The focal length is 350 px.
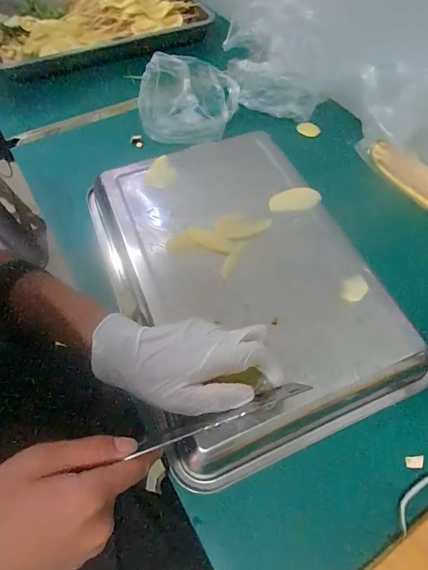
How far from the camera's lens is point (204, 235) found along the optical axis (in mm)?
479

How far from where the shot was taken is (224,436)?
345mm

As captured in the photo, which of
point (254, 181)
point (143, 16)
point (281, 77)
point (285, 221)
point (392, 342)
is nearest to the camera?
point (392, 342)

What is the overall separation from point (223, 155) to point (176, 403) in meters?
0.43

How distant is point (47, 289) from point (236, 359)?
228 mm

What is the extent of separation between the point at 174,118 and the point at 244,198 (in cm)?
25.6

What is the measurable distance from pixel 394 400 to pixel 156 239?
36.0 cm

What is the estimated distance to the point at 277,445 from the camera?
37.3cm

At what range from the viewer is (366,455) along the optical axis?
1.238 feet

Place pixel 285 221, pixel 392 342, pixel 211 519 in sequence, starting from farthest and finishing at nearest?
1. pixel 285 221
2. pixel 392 342
3. pixel 211 519

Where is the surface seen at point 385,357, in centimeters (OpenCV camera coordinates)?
(19.4, 8.2, 38.5)

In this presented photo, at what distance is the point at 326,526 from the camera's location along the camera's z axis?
13.48 inches

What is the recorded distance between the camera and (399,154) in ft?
1.94

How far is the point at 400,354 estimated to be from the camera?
0.39 meters

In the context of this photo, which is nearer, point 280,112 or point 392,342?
point 392,342

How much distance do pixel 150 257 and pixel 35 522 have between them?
0.30 m

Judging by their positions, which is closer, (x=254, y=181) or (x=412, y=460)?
(x=412, y=460)

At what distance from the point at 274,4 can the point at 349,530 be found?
2.914 ft

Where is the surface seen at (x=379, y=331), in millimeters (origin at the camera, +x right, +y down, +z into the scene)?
(194, 54, 401)

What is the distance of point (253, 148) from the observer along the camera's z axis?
0.58 m

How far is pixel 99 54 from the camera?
2.595 feet

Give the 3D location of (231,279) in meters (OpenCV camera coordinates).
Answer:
(0.022, -0.007, 0.437)

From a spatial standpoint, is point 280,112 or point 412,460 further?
point 280,112
